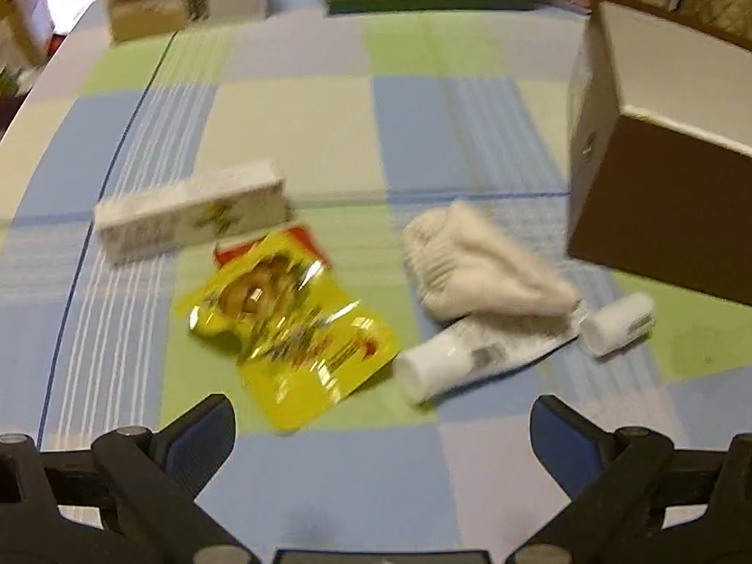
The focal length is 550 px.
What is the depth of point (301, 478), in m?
0.256
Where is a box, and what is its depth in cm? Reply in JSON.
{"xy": [706, 145], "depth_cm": 27.3}
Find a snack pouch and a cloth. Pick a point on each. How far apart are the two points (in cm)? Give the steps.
Snack pouch: at (310, 344), depth ~ 29.0 cm
Cloth: at (465, 268), depth ~ 29.5 cm
Difference in the image plane ~ 9.3 cm
Depth difference = 29.5 - 29.0 = 0.5 cm
Total distance = sqrt(difference in the image plane**2 + depth difference**2) = sqrt(9.3**2 + 0.5**2) = 9.3 cm
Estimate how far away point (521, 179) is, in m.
0.424
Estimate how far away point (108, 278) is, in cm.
33.0
